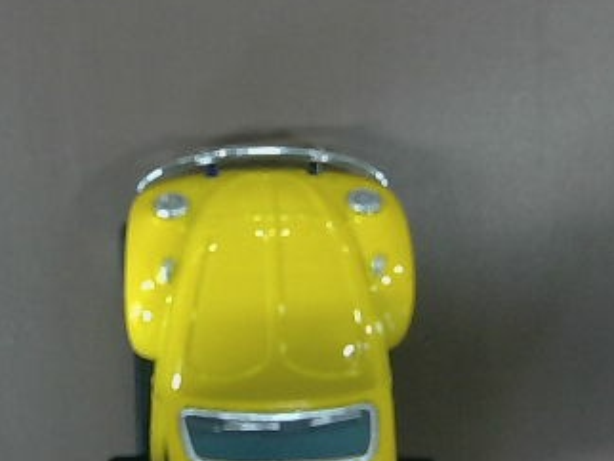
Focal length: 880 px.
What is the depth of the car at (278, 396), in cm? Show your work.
Real size ≈ 3.9 cm
Edges: (149, 396), (391, 396)
Size in pixels = 391 - 149 = 242 px
Distance = focal length · real size / size in pixels = 880 · 3.9 / 242 = 14.2 cm
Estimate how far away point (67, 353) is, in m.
0.17
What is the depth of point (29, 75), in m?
0.16
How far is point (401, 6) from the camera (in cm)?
15.9
